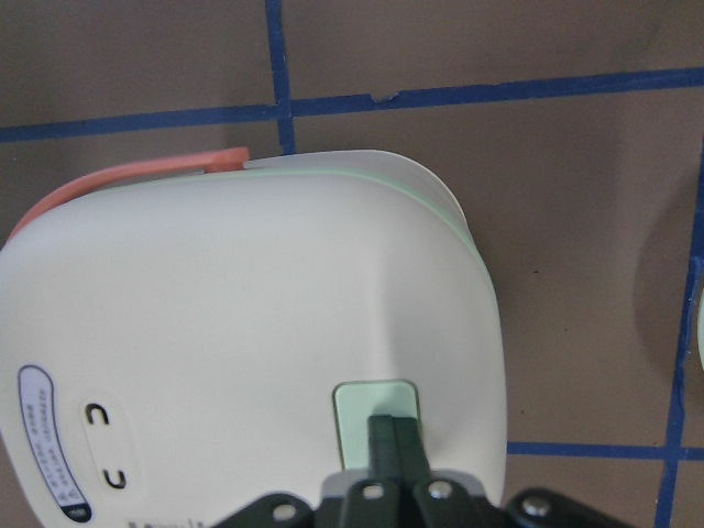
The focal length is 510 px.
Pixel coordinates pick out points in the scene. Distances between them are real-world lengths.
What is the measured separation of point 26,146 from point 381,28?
0.829 ft

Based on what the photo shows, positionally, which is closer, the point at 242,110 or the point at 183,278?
the point at 183,278

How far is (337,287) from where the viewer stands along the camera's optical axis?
0.143 metres

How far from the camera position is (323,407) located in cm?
15.3

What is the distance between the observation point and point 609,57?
27.5 cm

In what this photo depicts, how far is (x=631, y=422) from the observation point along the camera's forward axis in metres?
0.336

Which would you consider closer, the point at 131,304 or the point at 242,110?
the point at 131,304

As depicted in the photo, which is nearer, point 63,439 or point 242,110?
point 63,439

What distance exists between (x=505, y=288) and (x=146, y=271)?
0.232 metres

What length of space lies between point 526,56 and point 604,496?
300 millimetres

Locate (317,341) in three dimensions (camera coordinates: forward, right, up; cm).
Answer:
(14.7, -1.2, -2.3)

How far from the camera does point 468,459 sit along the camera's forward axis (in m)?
0.162

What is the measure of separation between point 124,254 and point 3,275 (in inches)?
1.78

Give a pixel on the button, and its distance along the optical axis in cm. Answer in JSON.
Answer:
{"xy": [350, 424], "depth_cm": 15.4}

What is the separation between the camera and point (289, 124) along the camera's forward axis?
314mm

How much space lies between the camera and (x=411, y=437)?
14.2 centimetres

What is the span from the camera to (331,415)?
15.4cm

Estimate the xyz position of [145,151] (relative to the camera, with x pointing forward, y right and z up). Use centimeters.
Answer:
(33.3, -14.0, 7.2)
